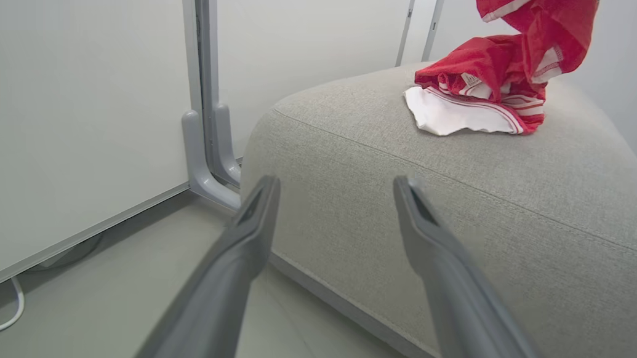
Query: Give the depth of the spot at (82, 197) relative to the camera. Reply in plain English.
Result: From the lens, the spot at (82, 197) is about 0.532 meters away.
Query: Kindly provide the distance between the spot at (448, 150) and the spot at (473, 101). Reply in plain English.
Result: The distance of the spot at (448, 150) from the spot at (473, 101) is about 0.136 meters.
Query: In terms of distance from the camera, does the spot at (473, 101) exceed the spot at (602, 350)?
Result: Yes.
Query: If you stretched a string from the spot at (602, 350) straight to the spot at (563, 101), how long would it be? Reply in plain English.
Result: The distance separating the spot at (602, 350) and the spot at (563, 101) is roughly 0.457 meters.
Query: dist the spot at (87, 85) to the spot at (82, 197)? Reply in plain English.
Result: The distance of the spot at (87, 85) from the spot at (82, 197) is about 0.189 meters.
